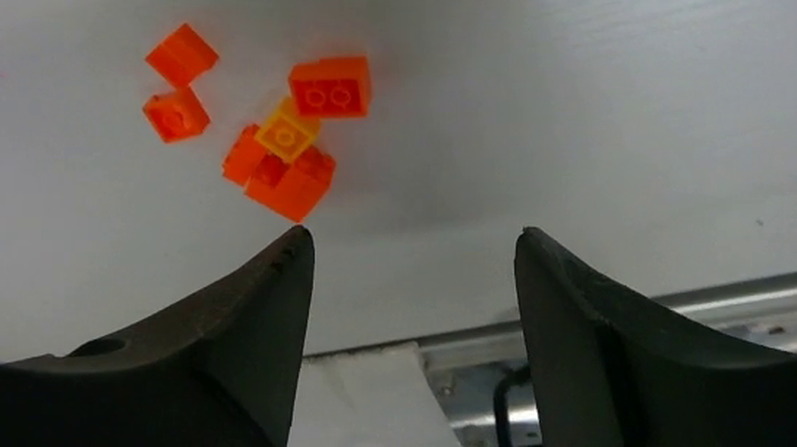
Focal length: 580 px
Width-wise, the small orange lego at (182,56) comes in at 2 centimetres.
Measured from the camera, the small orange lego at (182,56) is 19 centimetres away.
